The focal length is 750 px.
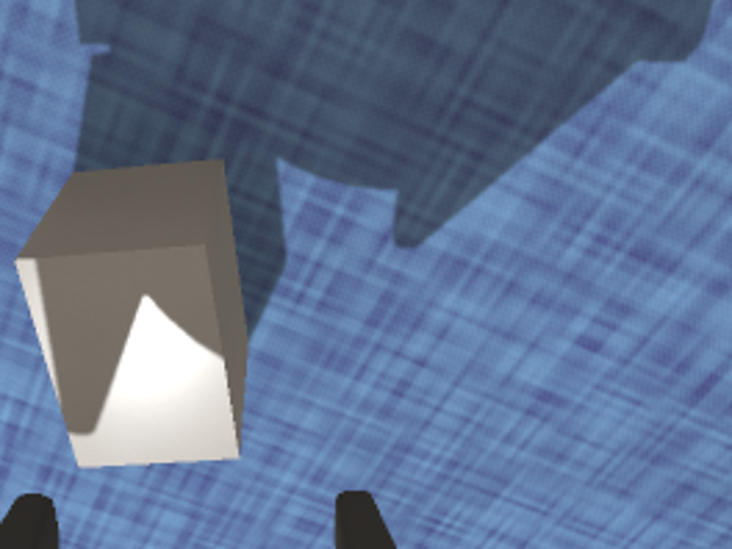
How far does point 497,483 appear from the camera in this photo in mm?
196

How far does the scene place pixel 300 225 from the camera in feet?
0.51

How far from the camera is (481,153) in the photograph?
15.2 cm

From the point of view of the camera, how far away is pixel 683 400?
188 mm

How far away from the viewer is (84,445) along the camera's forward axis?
132 mm

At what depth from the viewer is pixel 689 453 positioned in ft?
0.64

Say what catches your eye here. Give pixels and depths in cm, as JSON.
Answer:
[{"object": "block", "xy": [142, 314], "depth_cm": 11.9}]
